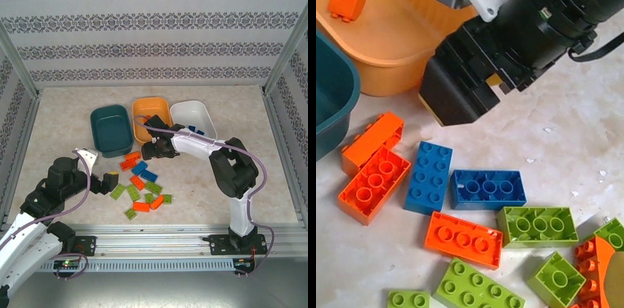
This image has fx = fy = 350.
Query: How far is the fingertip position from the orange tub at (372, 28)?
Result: My estimate: 385 mm.
